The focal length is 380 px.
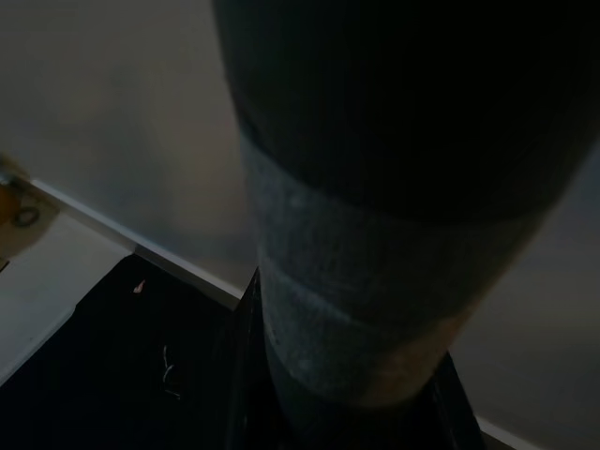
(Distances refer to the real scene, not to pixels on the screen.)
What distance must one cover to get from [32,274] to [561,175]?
0.99 metres

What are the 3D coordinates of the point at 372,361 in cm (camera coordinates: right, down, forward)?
(1.1, 2.2, 6.0)

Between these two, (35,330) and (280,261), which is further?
(35,330)

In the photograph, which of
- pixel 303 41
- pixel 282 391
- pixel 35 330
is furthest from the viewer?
pixel 35 330

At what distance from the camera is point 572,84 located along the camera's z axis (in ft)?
0.15

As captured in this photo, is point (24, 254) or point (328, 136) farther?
point (24, 254)

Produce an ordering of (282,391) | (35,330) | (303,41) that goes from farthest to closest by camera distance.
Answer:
(35,330)
(282,391)
(303,41)

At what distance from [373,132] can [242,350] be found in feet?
0.14

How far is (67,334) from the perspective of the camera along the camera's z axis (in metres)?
0.75

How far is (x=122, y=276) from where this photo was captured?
0.83m

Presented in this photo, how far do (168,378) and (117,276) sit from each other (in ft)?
0.86

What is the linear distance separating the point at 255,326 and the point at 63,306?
0.87 metres

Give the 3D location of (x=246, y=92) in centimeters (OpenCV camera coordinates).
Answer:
(-0.8, -1.8, 5.1)

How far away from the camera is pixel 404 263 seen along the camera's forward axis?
51 mm

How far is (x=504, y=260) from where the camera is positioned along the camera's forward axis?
58 millimetres

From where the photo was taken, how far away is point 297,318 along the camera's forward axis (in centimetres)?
6.1

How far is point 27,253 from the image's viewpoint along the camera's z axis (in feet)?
2.79

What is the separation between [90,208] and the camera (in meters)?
0.77

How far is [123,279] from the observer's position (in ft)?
2.70

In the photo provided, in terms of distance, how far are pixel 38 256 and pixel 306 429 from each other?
0.98 meters

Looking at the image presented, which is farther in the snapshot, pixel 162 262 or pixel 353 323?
pixel 162 262

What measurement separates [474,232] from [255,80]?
3.5 cm

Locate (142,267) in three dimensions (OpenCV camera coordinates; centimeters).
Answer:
(-35.1, 9.6, 84.0)
